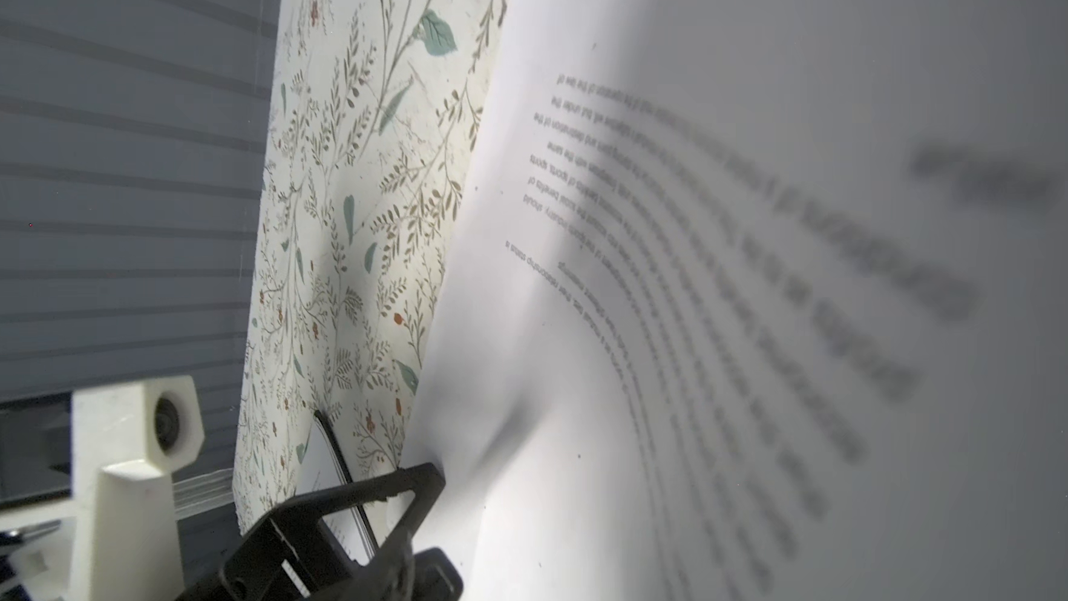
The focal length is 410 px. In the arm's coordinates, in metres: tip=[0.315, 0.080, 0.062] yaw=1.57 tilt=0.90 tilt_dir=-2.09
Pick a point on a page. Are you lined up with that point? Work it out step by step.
Page: pixel (766, 423)
Spot straight below the gripper: (638, 483)
Error right in the image ~ 0.036 m
Error up in the image ~ 0.026 m
Image right, in the arm's axes = (cos(yaw), sin(yaw)) = (cos(1.57), sin(1.57)) = (0.001, 1.000)
Image up, in the arm's axes = (-sin(yaw), cos(yaw)) = (-1.000, 0.001)
Move = error right * image right + error up * image up = 0.036 * (0.001, 1.000) + 0.026 * (-1.000, 0.001) = (-0.026, 0.036) m
Goal = tip + move = (0.315, 0.080) + (-0.026, 0.036) = (0.289, 0.116) m
Length of the move = sqrt((-0.026)**2 + 0.036**2) = 0.044 m
Lined up (within 0.02 m)? 0.044 >= 0.02, so no
